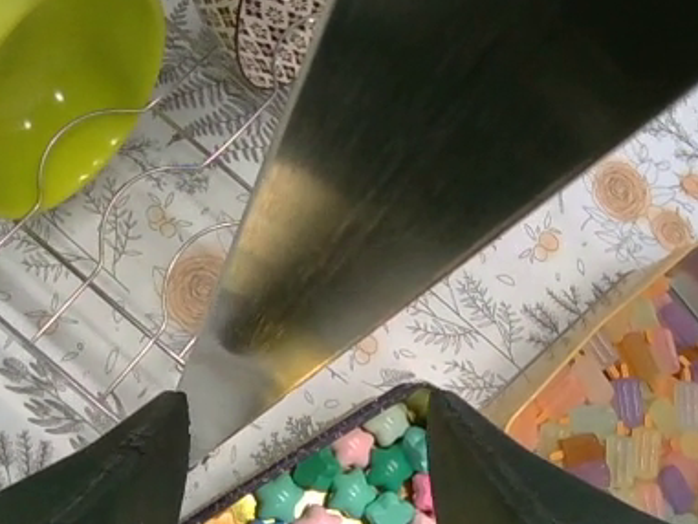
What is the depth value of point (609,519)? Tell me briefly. From the viewpoint of this photo, point (609,519) is 8.2cm away.
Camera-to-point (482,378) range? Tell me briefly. Relative to the camera, point (482,378) sits at a depth of 39.0cm.
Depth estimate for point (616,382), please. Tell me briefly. The depth of point (616,382) is 39.8cm.
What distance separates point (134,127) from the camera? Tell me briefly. The depth of point (134,127) is 37.8cm.
